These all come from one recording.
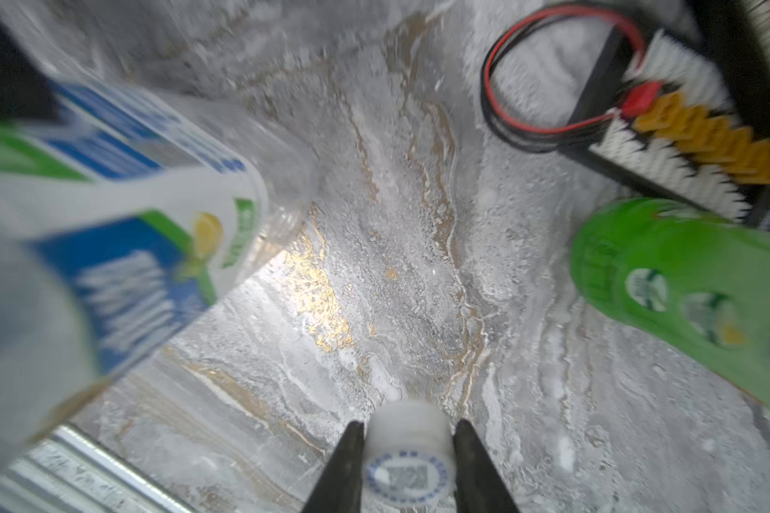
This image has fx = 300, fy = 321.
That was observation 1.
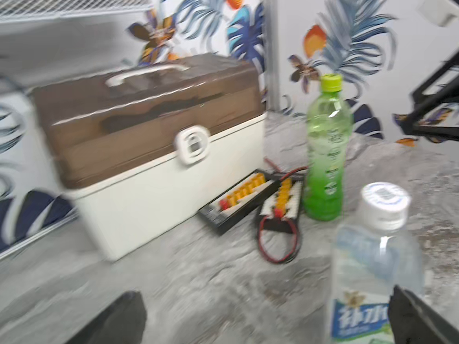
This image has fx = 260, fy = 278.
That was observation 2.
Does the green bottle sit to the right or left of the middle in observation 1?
right
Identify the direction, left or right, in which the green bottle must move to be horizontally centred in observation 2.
left
